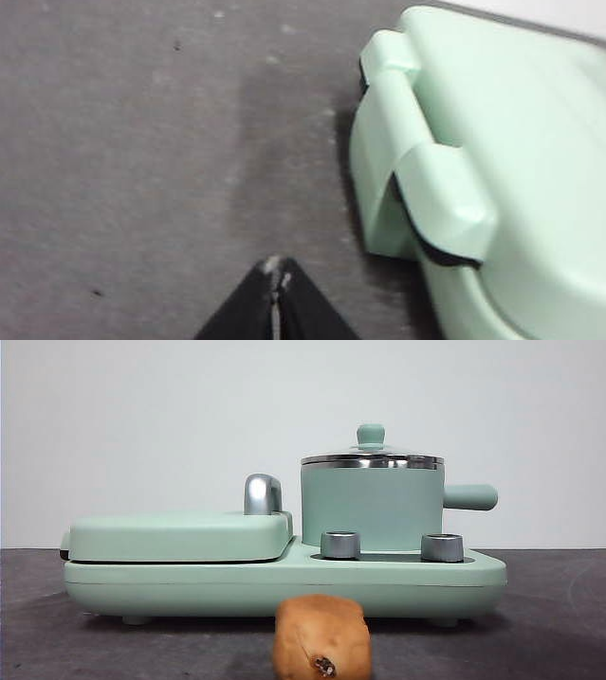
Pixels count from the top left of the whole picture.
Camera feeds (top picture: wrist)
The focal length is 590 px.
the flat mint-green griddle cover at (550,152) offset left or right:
right 0.121 meters
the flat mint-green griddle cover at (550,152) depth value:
0.261 meters
